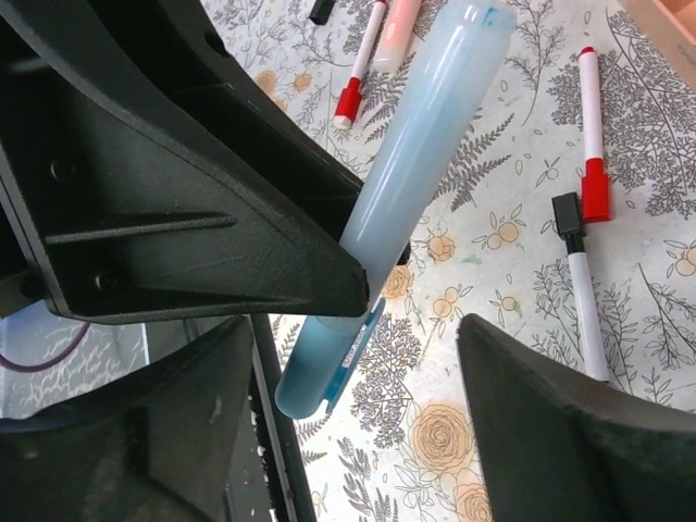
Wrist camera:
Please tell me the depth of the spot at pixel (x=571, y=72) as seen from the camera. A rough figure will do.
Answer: Depth: 28 cm.
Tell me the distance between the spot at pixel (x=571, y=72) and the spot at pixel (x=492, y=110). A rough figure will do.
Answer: ~5 cm
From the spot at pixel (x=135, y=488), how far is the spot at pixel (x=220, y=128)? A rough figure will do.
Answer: About 9 cm apart.
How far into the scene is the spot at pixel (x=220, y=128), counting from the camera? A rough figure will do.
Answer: Close to 13 cm.
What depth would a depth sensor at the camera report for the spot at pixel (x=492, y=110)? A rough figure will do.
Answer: Close to 31 cm.
